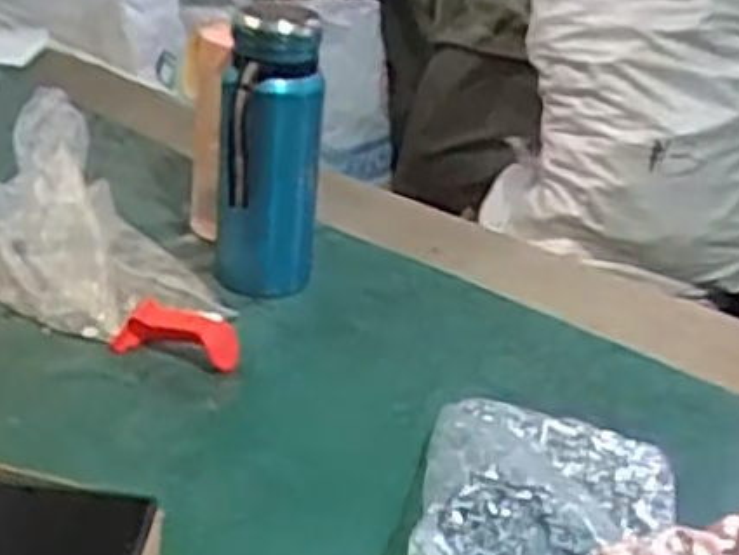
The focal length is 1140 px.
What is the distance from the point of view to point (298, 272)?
2.877 ft

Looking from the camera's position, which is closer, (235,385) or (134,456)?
(134,456)

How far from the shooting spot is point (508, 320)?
948 millimetres

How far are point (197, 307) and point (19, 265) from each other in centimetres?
12.3

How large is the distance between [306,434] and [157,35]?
61.6cm

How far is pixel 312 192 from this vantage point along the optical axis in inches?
32.59

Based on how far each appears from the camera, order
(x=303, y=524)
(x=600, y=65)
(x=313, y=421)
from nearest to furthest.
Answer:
(x=303, y=524) < (x=313, y=421) < (x=600, y=65)

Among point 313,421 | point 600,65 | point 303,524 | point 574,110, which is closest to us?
point 303,524

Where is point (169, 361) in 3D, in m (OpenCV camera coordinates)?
(-0.135, 0.056, 0.770)

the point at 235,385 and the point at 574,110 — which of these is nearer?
the point at 235,385

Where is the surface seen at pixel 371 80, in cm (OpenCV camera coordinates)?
(0.2, -26.5, 153.7)

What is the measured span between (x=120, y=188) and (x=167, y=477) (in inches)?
12.88

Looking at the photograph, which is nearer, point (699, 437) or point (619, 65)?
point (699, 437)

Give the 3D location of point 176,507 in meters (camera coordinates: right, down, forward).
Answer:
(-0.110, 0.131, 0.655)

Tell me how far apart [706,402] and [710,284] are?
960mm

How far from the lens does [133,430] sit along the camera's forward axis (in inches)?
27.30

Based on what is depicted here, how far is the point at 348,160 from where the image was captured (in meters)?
1.671

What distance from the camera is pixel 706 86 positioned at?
136.4 cm

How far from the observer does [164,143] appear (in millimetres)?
962

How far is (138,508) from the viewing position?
0.564 m

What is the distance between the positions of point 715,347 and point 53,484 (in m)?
0.662

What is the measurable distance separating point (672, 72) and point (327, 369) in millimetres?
746

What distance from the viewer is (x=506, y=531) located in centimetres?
70.1
